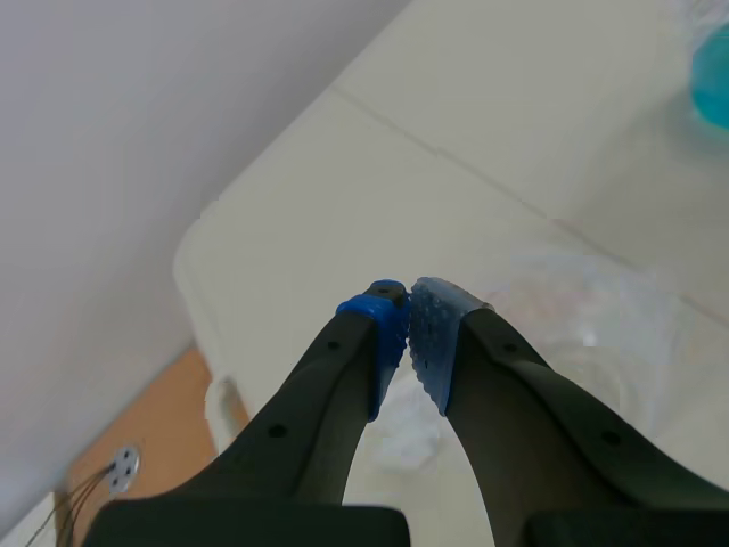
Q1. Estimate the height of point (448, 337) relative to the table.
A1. It's 168 millimeters up.

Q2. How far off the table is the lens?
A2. The camera is at 263 millimeters.

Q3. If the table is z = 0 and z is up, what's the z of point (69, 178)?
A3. It's 90 millimeters up.

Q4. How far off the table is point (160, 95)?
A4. It's 81 millimeters up.

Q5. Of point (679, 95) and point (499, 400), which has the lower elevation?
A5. Point (679, 95) is lower.

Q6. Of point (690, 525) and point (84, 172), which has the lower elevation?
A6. It's point (84, 172).

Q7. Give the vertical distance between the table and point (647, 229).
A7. It's 0 millimeters up.

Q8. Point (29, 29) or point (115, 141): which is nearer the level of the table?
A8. It's point (115, 141).

